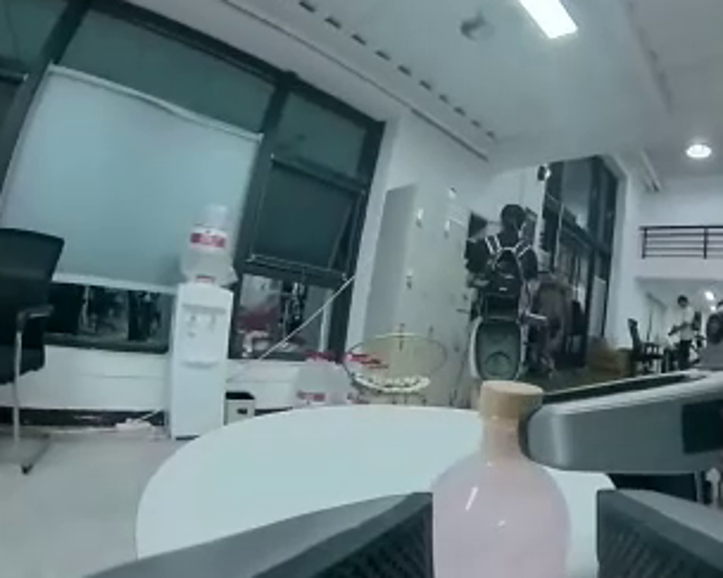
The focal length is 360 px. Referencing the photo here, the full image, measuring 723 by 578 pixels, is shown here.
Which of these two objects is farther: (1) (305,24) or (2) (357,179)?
(2) (357,179)

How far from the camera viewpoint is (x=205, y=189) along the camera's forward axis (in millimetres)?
2694

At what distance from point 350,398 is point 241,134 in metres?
2.09

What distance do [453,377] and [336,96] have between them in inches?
103.50

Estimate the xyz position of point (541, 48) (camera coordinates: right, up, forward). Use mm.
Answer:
(1124, 1805, 2142)

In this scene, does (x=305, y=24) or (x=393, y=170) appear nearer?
(x=305, y=24)

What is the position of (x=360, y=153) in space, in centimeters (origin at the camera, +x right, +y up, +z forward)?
(-5.7, 121.6, 330.2)

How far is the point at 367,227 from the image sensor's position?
123.37 inches

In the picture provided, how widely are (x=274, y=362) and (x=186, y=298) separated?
2.949 feet

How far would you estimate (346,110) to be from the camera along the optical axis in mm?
3196

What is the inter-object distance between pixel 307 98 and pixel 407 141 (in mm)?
921

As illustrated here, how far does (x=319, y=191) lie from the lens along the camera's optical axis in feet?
10.15

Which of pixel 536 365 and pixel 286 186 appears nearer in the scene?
pixel 286 186

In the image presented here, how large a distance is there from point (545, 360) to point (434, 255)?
7.882ft

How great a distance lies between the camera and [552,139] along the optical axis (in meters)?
3.05

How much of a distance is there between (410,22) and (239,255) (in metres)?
2.06

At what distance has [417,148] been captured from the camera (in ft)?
10.63

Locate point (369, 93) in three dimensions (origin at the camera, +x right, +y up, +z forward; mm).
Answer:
(-21, 1647, 3002)

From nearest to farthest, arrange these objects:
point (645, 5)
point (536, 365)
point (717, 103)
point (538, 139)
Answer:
1. point (645, 5)
2. point (717, 103)
3. point (538, 139)
4. point (536, 365)

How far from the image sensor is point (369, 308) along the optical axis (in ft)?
9.51

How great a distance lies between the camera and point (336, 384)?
251.3cm

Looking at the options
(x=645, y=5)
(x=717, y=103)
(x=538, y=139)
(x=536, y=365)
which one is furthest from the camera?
(x=536, y=365)

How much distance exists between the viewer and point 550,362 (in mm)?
4019
